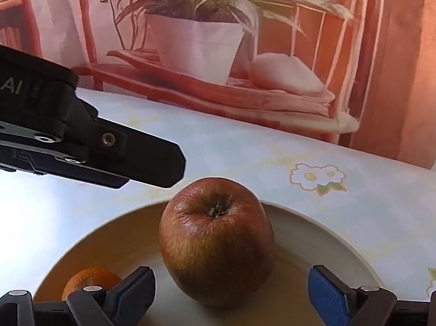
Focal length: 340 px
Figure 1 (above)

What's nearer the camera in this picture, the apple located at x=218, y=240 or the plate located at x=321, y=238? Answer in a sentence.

From the camera's viewpoint, the closer of the apple located at x=218, y=240 and the plate located at x=321, y=238 is the apple.

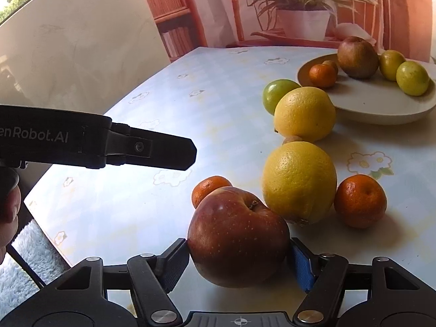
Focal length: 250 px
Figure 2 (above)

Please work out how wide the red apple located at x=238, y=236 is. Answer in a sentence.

The breadth of the red apple located at x=238, y=236 is about 5.3 centimetres.

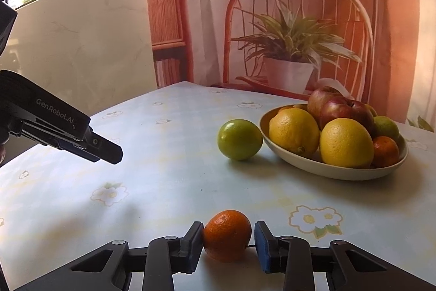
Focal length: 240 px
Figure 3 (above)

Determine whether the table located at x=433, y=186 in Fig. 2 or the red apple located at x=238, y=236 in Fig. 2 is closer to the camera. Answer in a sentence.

When the table located at x=433, y=186 in Fig. 2 and the red apple located at x=238, y=236 in Fig. 2 are compared by distance to the camera, the closer is the red apple.

